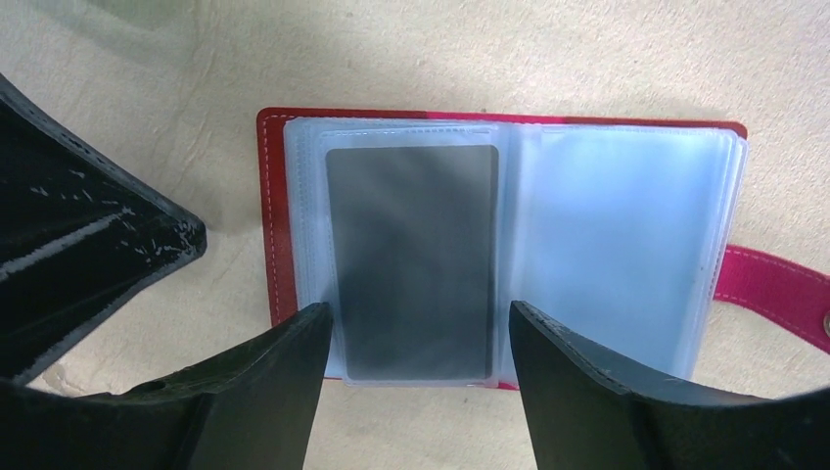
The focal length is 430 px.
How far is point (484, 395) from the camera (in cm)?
17.3
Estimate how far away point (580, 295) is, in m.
0.149
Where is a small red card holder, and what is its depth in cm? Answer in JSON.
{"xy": [776, 288], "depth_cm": 15.3}
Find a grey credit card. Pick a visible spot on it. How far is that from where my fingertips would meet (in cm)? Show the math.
Where the fingertips would meet: at (417, 316), depth: about 14.8 cm
Grey credit card: at (410, 193), depth: about 13.8 cm
Ahead = object depth - fingertip depth = 13.8 - 14.8 = -1.0 cm
Right of the fingertips: about -0.2 cm
Down from the fingertips: about -4.2 cm
Total distance = sqrt(ahead^2 + right^2 + down^2) = sqrt((-1.0)^2 + (-0.2)^2 + (-4.2)^2) = 4.3 cm
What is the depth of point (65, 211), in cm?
9.9
